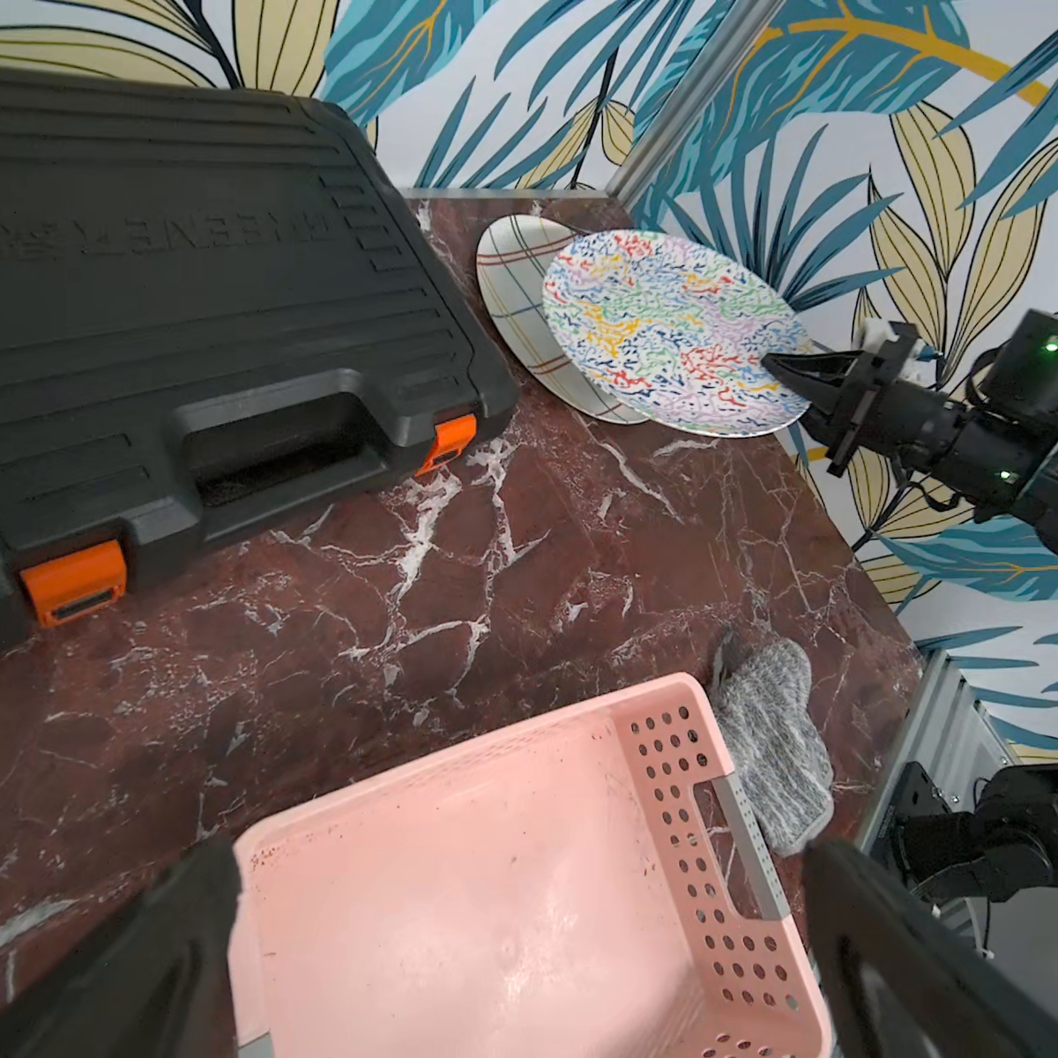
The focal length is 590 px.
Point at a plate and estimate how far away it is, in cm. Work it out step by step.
Location: (668, 321)
Edges: (549, 268), (780, 383)
Size in pixels = √((780 − 549)² + (383 − 268)²) = 258 px
Actual size ≈ 22.4 cm
Depth = focal length × actual size ÷ size in pixels = 590 × 22.4 ÷ 258 = 51.2 cm
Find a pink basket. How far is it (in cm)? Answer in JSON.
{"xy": [486, 905], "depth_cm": 34.7}
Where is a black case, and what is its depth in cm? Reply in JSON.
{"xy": [63, 314], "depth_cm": 28.5}
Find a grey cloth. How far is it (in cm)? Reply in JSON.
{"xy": [762, 685], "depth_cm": 49.9}
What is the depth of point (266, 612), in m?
0.354
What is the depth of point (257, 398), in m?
0.322
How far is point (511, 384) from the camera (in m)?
0.436
